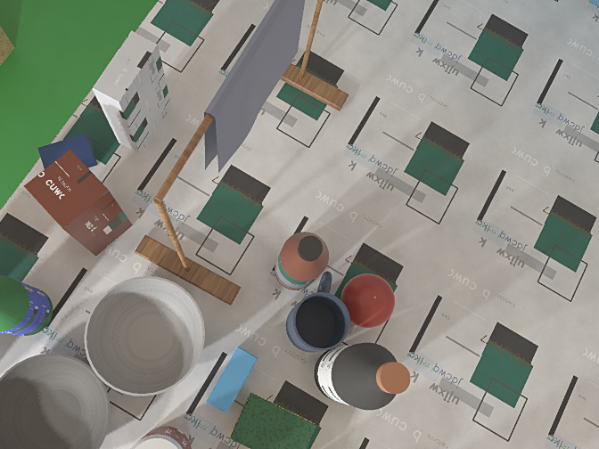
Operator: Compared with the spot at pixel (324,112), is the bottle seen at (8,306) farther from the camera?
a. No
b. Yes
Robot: a
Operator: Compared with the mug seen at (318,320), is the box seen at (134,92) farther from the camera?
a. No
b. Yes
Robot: a
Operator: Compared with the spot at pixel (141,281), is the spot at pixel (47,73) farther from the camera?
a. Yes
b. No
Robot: a
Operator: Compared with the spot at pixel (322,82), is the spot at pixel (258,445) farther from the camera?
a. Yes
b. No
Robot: b
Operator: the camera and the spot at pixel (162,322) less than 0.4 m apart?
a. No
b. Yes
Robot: a
